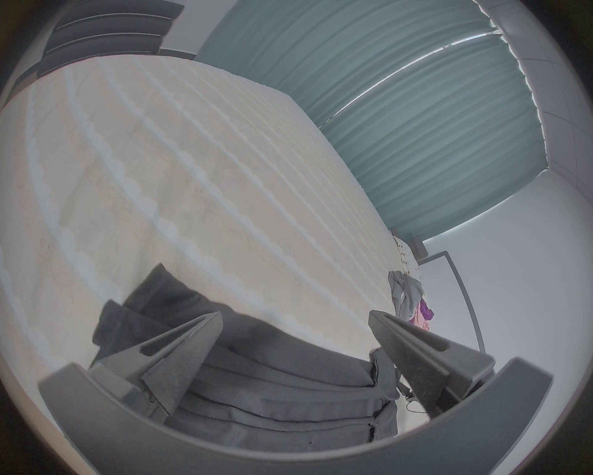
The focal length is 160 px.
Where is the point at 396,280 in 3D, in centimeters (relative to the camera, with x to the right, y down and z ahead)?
(44.9, 19.6, 63.6)

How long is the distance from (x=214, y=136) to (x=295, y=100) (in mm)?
1450

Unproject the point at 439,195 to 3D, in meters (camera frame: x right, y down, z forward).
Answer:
(1.523, -0.441, 1.324)

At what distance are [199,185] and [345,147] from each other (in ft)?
4.97

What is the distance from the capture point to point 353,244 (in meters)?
0.45

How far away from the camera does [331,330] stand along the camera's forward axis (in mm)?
233

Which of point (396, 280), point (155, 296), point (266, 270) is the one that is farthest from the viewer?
point (396, 280)

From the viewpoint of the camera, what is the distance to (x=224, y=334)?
0.387 feet

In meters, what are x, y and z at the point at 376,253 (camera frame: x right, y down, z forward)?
(0.338, 0.069, 0.633)

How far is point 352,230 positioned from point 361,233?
0.311ft

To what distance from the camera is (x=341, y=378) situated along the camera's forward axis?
187mm

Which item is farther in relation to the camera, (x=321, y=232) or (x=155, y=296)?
(x=321, y=232)

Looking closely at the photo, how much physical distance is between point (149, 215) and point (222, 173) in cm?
11.5

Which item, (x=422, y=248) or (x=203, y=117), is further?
(x=422, y=248)

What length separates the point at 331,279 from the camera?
29.6cm

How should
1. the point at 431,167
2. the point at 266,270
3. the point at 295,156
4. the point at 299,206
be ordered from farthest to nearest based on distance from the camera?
the point at 431,167 → the point at 295,156 → the point at 299,206 → the point at 266,270

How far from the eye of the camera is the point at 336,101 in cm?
111.7

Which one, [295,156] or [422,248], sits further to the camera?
[422,248]

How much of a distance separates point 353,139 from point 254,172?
1.42 meters

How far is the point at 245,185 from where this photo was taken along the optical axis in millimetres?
228

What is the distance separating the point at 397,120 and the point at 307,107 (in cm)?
81.6

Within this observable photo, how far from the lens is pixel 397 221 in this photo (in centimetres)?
166.8

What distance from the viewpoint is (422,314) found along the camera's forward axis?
650 millimetres
